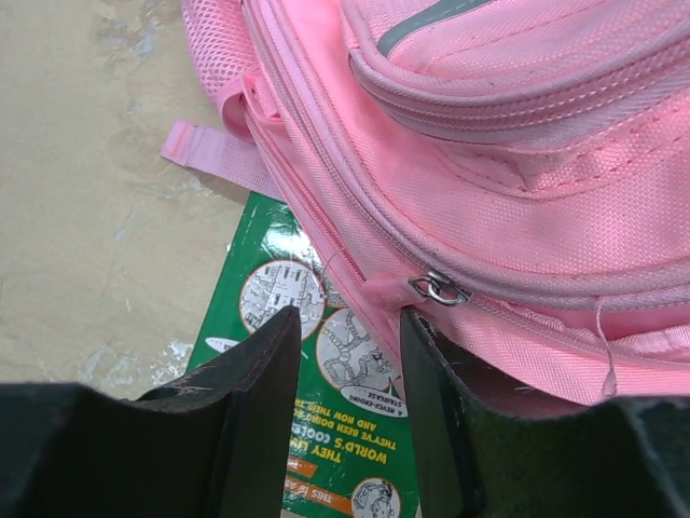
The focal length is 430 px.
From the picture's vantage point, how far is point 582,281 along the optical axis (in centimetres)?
10.3

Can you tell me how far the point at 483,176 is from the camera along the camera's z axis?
0.384 feet

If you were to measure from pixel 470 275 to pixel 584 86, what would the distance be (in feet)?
0.172

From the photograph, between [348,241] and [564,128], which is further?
[348,241]

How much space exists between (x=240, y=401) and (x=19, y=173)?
0.294m

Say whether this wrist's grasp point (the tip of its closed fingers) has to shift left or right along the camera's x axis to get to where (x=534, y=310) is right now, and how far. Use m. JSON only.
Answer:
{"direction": "right", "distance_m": 0.054}

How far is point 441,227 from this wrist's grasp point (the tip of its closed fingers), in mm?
47

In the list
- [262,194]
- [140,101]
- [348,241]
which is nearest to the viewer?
[348,241]

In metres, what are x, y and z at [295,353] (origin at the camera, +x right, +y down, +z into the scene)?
(-0.018, 0.027, 0.131)

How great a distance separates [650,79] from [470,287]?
0.205 ft

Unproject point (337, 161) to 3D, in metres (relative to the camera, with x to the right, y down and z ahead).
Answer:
(-0.005, -0.034, 0.138)

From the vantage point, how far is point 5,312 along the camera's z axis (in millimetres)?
254

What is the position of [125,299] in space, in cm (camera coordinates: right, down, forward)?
(-13.5, 2.0, 25.0)

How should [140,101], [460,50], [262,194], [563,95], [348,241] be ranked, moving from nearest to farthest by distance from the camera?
[563,95] → [460,50] → [348,241] → [262,194] → [140,101]

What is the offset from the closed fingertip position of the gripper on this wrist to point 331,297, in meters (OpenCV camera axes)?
(-0.010, -0.002, 0.063)

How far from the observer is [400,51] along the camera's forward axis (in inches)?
4.76

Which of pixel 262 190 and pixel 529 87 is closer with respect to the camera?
pixel 529 87

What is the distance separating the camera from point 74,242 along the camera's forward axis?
0.260m

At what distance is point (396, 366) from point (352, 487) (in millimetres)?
59

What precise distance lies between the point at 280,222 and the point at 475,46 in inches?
5.41

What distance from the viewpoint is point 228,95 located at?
0.643 ft

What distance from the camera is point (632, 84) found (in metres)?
0.088

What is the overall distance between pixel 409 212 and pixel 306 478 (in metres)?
0.140

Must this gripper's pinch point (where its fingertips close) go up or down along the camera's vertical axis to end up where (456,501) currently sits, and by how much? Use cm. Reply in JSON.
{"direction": "down", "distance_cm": 2.3}

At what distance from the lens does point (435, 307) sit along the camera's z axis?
0.437 feet

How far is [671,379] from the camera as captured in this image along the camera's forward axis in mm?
128
